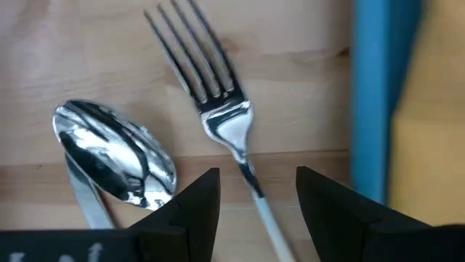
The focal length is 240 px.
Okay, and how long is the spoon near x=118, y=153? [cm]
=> The object referred to as the spoon near x=118, y=153 is roughly 7.3 cm long.
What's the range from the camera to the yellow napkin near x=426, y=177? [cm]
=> From the viewpoint of this photo, the yellow napkin near x=426, y=177 is 10.4 cm away.
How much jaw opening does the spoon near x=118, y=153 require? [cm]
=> The width across the spoon near x=118, y=153 works out to 4.0 cm.
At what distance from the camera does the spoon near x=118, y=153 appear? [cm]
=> The camera sees the spoon near x=118, y=153 at a depth of 12.2 cm.
